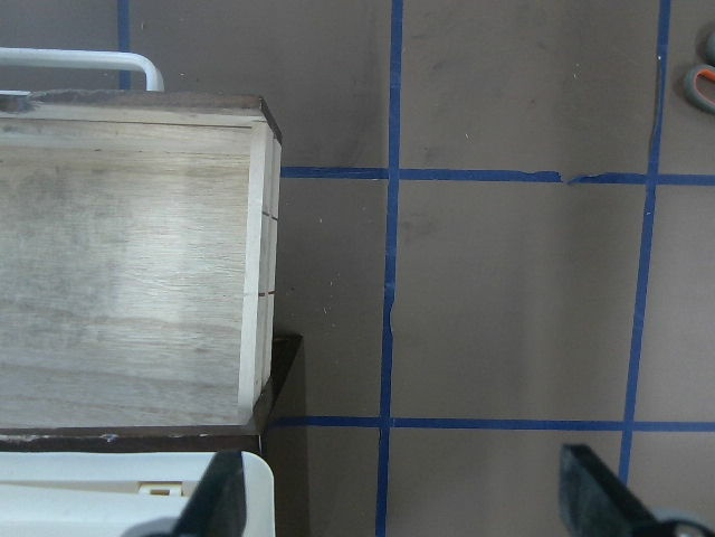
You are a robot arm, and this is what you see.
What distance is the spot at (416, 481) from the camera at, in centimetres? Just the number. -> 51.2
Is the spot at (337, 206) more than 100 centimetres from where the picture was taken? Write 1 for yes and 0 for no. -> 0
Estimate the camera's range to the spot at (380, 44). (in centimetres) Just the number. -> 45.9
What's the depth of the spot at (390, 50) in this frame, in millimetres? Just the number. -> 460
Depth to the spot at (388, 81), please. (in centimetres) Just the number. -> 46.3
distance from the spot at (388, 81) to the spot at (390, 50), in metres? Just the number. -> 0.026
